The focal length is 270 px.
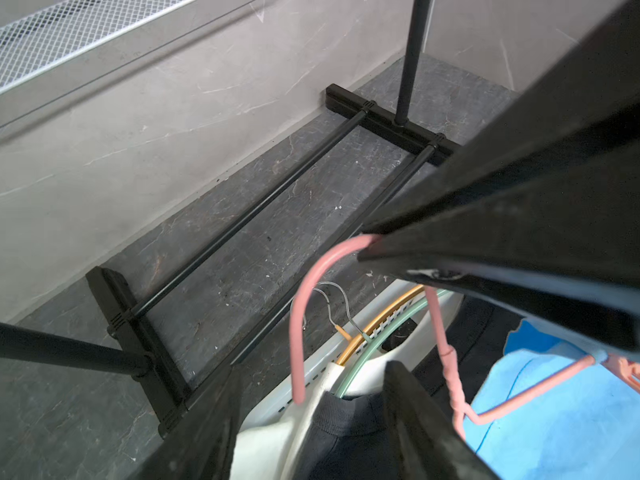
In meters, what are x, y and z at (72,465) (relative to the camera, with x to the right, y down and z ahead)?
(-0.308, 0.262, 0.335)

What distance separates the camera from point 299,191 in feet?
1.653

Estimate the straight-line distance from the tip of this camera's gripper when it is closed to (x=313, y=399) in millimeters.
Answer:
161

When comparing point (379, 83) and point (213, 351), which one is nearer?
point (213, 351)

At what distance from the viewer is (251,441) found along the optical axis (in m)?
0.232

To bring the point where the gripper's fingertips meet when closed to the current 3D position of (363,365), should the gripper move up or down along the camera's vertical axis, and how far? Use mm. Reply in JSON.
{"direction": "down", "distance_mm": 62}

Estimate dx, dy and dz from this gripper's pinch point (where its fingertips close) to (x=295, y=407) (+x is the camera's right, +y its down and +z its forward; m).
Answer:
(-0.019, 0.090, 0.142)

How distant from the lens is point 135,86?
375mm

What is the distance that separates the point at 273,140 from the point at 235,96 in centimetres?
12.1

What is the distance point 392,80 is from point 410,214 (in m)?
0.684

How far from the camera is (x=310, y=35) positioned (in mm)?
517

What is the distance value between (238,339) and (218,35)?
1.446 ft

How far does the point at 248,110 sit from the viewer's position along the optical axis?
522 millimetres

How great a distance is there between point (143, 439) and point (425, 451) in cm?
41.8

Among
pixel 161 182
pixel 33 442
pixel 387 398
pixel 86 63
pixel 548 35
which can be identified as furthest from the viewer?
pixel 548 35

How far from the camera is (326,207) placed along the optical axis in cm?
48.1

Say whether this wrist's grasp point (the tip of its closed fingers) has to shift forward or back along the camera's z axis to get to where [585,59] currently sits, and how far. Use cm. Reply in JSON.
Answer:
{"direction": "back", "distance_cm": 5.4}

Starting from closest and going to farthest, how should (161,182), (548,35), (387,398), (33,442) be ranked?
(387,398), (33,442), (161,182), (548,35)

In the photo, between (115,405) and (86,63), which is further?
(115,405)

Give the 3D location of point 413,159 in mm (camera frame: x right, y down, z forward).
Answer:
(177, -145, 516)

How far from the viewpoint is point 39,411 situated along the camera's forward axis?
1.204 ft

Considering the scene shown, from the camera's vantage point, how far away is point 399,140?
1.728ft

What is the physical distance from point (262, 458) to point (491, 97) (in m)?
0.715

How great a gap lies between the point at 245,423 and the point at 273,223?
11.63 inches

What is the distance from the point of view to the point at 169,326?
405 millimetres

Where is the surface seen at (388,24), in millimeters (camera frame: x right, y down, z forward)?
(164, -491, 639)
